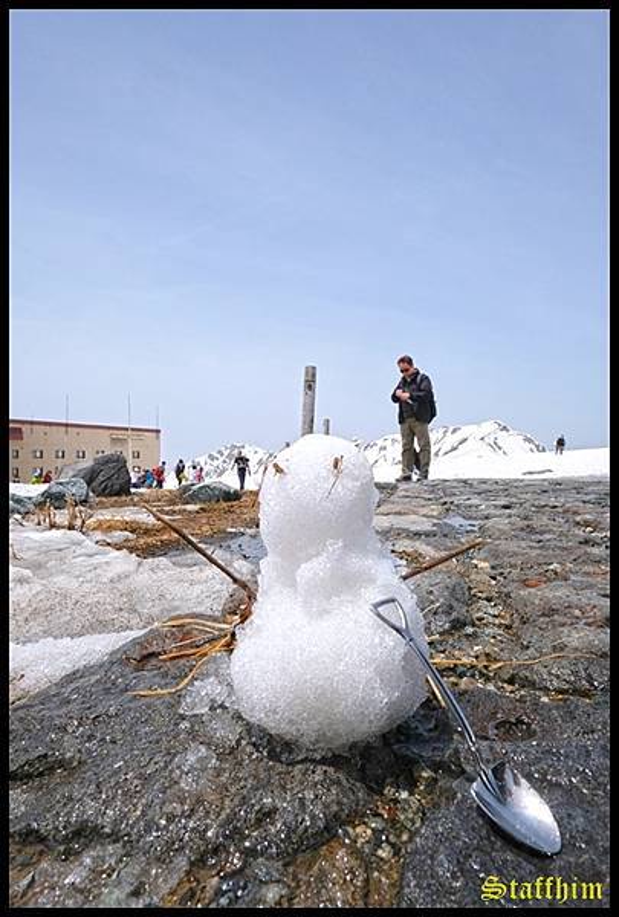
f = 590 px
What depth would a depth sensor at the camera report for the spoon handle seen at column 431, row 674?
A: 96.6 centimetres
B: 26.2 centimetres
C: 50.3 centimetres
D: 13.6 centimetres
B
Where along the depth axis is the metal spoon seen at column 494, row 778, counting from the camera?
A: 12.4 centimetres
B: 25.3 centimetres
B
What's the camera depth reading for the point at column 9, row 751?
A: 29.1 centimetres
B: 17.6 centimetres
A
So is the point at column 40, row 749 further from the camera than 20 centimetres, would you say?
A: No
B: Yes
B
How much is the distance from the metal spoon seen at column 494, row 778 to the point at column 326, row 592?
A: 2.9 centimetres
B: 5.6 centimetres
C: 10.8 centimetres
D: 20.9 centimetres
C
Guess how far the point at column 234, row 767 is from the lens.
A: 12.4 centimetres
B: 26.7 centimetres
B
